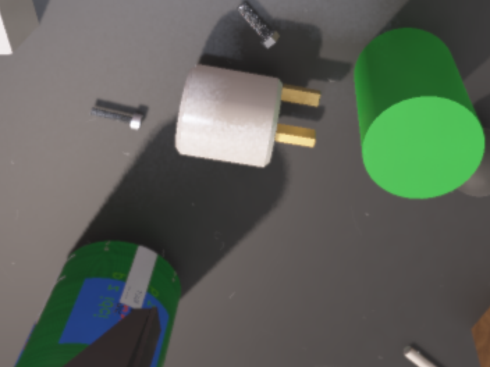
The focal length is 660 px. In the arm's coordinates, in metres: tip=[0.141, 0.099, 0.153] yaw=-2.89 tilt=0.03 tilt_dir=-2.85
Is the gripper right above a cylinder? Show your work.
Cylinder: pixel (415, 116)
Where the gripper would land: (346, 22)
Gap right in the picture ≈ 0.024 m
Gap up in the picture ≈ -0.011 m
Picture right, in the arm's axes = (cos(yaw), sin(yaw)) = (cos(-2.89), sin(-2.89)) = (-0.969, -0.249)
Picture up, in the arm's axes = (-sin(yaw), cos(yaw)) = (0.249, -0.969)
Move = gap right * picture right + gap up * picture up = 0.024 * (-0.969, -0.249) + (-0.011) * (0.249, -0.969) = (-0.026, 0.005) m
New position = tip + move = (0.141, 0.099) + (-0.026, 0.005) = (0.115, 0.104) m
Distance to move = sqrt((-0.026)^2 + 0.005^2) = 0.026 m
Lined up (within 0.02 m)? 0.026 >= 0.02, so no
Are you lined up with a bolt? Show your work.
Bolt: pixel (259, 27)
Where the gripper would land: (346, 22)
Gap right in the picture ≈ -0.038 m
Gap up in the picture ≈ 0.000 m
Picture right, in the arm's axes = (cos(yaw), sin(yaw)) = (cos(-2.89), sin(-2.89)) = (-0.969, -0.249)
Picture up, in the arm's axes = (-sin(yaw), cos(yaw)) = (0.249, -0.969)
Move = gap right * picture right + gap up * picture up = -0.038 * (-0.969, -0.249) + 0.000 * (0.249, -0.969) = (0.037, 0.009) m
New position = tip + move = (0.141, 0.099) + (0.037, 0.009) = (0.178, 0.108) m
Distance to move = sqrt(0.037^2 + 0.009^2) = 0.038 m
Lined up (within 0.02 m)? 0.038 >= 0.02, so no
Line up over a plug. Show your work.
Plug: pixel (238, 116)
Where the gripper would land: (346, 22)
Gap right in the picture ≈ -0.046 m
Gap up in the picture ≈ -0.026 m
Picture right, in the arm's axes = (cos(yaw), sin(yaw)) = (cos(-2.89), sin(-2.89)) = (-0.969, -0.249)
Picture up, in the arm's axes = (-sin(yaw), cos(yaw)) = (0.249, -0.969)
Move = gap right * picture right + gap up * picture up = -0.046 * (-0.969, -0.249) + (-0.026) * (0.249, -0.969) = (0.038, 0.037) m
New position = tip + move = (0.141, 0.099) + (0.038, 0.037) = (0.179, 0.136) m
Distance to move = sqrt(0.038^2 + 0.037^2) = 0.053 m
Lined up to begin with (within 0.02 m)? 0.053 >= 0.02, so no
